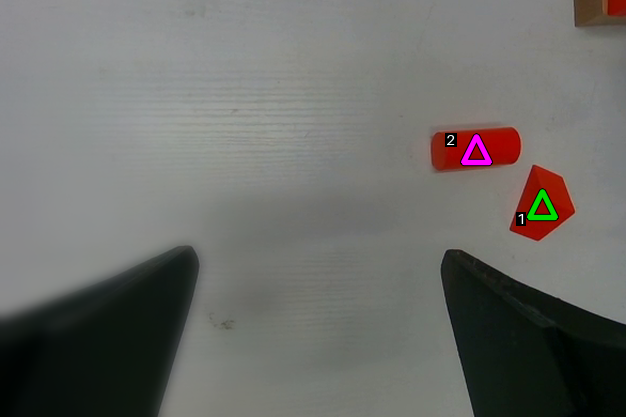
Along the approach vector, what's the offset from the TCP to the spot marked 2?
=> 107mm
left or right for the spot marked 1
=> Right
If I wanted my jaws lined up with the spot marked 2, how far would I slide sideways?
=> Right by 91mm
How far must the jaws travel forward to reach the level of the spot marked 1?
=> 89mm
